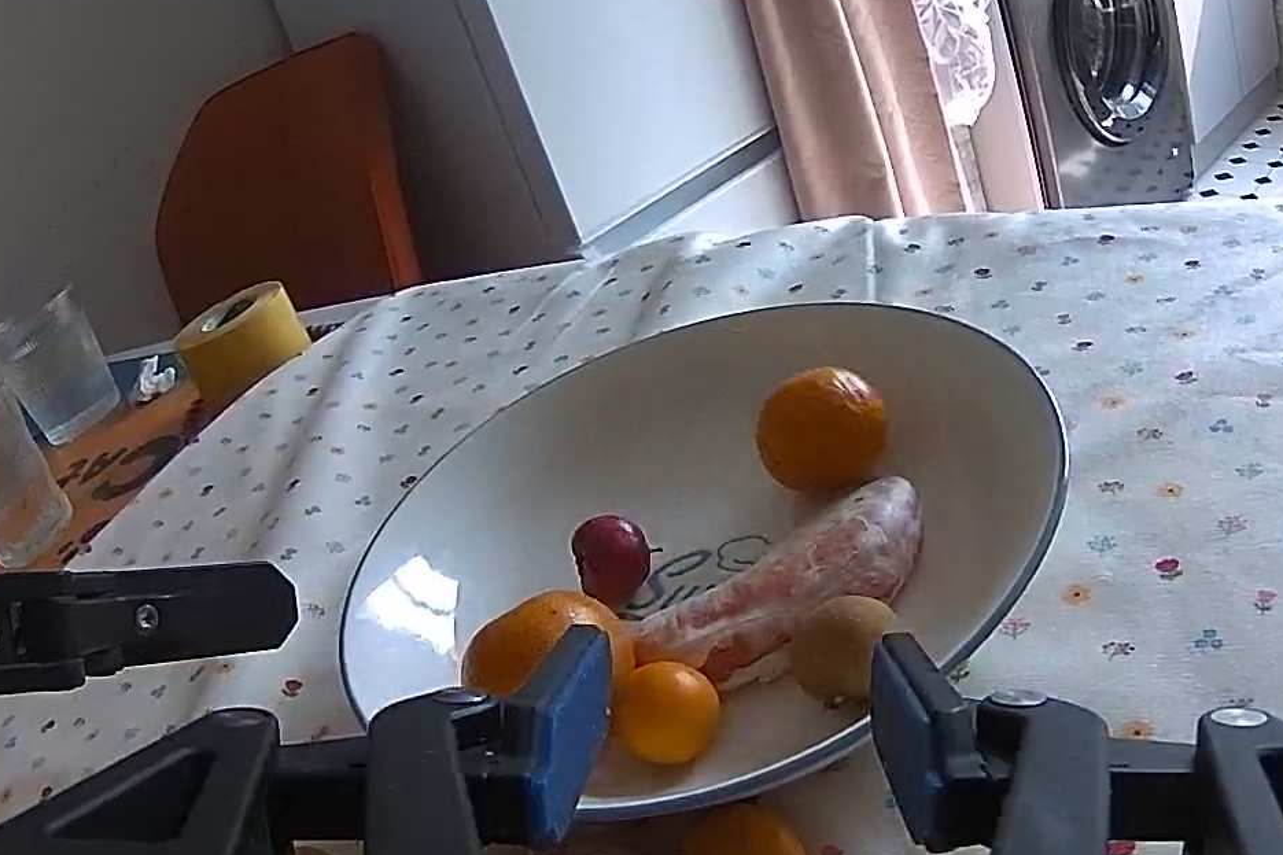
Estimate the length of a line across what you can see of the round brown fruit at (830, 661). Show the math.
Real span ≈ 2.6 cm
Opposite edges: (816, 698), (856, 595)
Span in the image = √((856 - 816)² + (698 - 595)²) = 110 px
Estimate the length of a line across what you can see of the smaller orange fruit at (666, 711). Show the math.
Real span ≈ 2.6 cm
Opposite edges: (657, 768), (675, 662)
Span in the image = √((675 - 657)² + (768 - 662)²) = 108 px
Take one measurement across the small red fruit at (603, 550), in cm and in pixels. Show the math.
Real span ≈ 2.5 cm
Opposite edges: (579, 526), (639, 586)
Span in the image = √((639 - 579)² + (586 - 526)²) = 85 px
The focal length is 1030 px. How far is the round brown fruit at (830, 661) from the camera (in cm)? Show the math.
Depth = focal length × real span / span in the image = 1030 × 2.6 / 110 = 24.3 cm
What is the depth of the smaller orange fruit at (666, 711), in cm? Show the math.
Depth = focal length × real span / span in the image = 1030 × 2.6 / 108 = 24.8 cm
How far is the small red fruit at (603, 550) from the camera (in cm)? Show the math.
Depth = focal length × real span / span in the image = 1030 × 2.5 / 85 = 30.3 cm
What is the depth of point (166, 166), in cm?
123.6
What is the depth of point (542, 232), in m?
1.10
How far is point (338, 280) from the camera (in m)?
1.12
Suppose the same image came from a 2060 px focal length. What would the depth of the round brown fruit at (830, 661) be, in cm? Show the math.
Depth = focal length × real span / span in the image = 2060 × 2.6 / 110 = 48.7 cm
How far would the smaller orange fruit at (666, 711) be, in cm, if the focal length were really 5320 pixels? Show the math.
Depth = focal length × real span / span in the image = 5320 × 2.6 / 108 = 128.1 cm
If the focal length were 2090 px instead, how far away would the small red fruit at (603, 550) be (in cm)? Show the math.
Depth = focal length × real span / span in the image = 2090 × 2.5 / 85 = 61.5 cm
